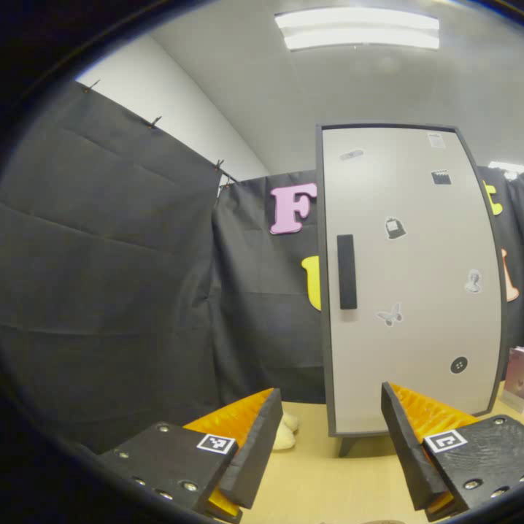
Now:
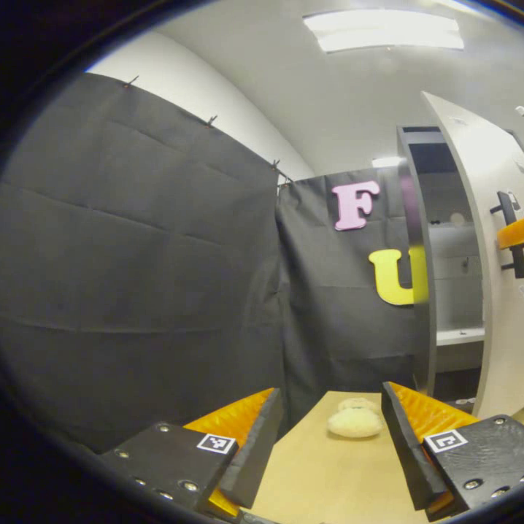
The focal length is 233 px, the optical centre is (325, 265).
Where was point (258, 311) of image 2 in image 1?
[188, 316]
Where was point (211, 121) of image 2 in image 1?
[155, 122]
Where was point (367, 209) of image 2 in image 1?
[304, 212]
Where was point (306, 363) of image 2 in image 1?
[238, 370]
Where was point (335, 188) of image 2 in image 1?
[274, 190]
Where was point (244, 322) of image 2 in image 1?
[172, 326]
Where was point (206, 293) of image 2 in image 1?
[133, 296]
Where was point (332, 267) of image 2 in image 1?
[264, 272]
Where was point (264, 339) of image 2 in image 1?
[194, 345]
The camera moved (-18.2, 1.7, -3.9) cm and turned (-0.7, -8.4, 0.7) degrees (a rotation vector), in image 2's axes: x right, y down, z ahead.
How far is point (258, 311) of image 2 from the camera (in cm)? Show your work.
In image 1: (188, 316)
Lens distortion: too large to triangulate
Estimated depth ≈ 108.6 cm
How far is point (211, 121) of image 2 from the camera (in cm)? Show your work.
In image 1: (155, 122)
Lens distortion: too large to triangulate
Estimated depth ≈ 89.8 cm
